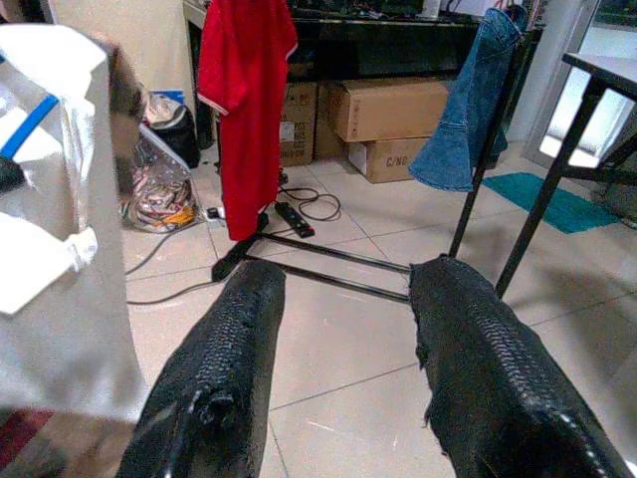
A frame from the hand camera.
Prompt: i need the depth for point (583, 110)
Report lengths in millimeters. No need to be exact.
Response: 810mm

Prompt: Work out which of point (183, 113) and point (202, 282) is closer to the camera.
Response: point (202, 282)

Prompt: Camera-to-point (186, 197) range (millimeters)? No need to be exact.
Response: 1362mm

